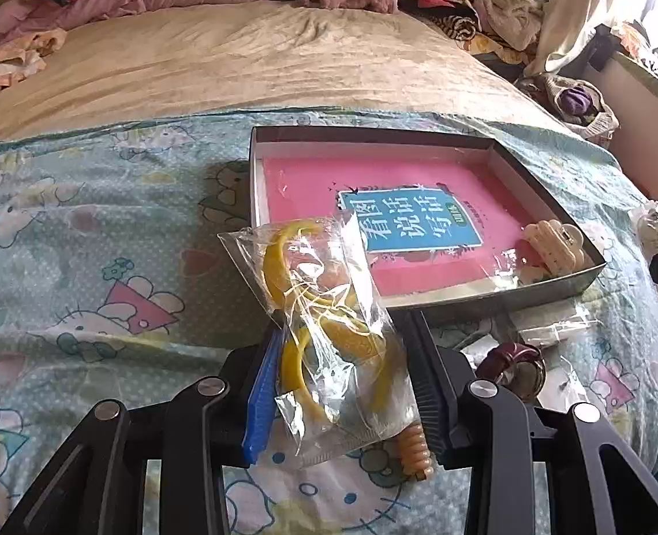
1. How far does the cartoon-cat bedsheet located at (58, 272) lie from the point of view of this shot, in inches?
9.0 in
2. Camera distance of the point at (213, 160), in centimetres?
33.8 cm
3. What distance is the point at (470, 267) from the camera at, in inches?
11.2 in
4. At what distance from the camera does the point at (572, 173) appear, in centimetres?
45.7 cm
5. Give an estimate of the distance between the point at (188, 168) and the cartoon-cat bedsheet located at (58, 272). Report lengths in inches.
6.4 in
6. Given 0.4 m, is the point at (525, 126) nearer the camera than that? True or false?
False
